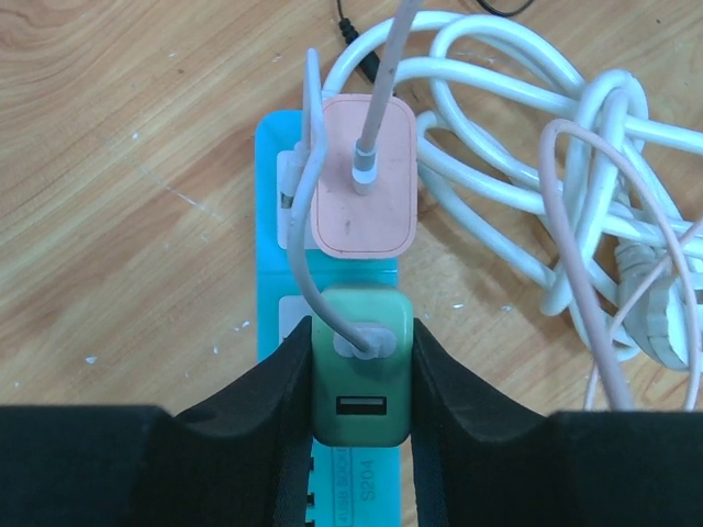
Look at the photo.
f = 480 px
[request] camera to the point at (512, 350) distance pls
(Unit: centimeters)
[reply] about 19.9 centimeters
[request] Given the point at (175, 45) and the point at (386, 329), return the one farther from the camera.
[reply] the point at (175, 45)
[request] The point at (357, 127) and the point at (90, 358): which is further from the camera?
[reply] the point at (90, 358)
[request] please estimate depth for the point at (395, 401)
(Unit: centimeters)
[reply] about 11.8 centimeters
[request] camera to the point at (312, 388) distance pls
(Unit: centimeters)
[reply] about 10.0 centimeters
